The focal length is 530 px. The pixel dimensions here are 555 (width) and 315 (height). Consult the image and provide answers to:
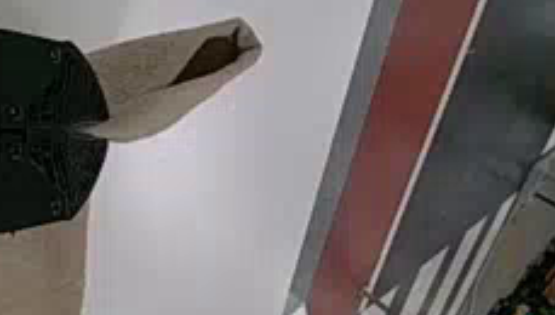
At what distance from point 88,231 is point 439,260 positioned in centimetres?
474.8

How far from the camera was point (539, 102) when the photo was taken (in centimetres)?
477.9

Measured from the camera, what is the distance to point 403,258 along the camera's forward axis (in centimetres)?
399.8

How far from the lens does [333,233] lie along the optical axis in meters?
3.491

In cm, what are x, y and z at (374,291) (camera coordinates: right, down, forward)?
(72.0, 99.1, 392.5)

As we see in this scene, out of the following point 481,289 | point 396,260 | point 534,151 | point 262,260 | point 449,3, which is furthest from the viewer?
point 481,289

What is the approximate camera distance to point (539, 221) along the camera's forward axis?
7634 millimetres

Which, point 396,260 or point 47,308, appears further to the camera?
point 396,260

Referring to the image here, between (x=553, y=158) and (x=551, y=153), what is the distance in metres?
0.148

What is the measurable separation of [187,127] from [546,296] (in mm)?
10477

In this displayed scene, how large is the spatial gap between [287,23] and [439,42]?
2.512 meters

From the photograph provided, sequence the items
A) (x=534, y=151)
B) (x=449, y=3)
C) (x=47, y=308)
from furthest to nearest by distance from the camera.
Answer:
1. (x=534, y=151)
2. (x=449, y=3)
3. (x=47, y=308)

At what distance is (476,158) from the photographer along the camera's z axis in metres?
4.195

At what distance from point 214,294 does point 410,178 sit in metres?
2.713

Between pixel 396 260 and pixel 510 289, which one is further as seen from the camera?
pixel 510 289

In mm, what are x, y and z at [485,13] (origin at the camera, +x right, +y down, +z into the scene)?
(1217, -843, 2998)

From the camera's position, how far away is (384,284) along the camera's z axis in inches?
157.11

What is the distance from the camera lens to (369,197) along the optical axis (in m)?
3.318

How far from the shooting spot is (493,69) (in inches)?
138.16

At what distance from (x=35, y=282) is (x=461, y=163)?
3868 millimetres

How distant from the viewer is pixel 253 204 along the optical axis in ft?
2.129

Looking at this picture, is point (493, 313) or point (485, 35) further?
point (493, 313)

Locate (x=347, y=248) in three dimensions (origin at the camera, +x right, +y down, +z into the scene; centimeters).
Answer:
(46.9, 60.0, 351.8)
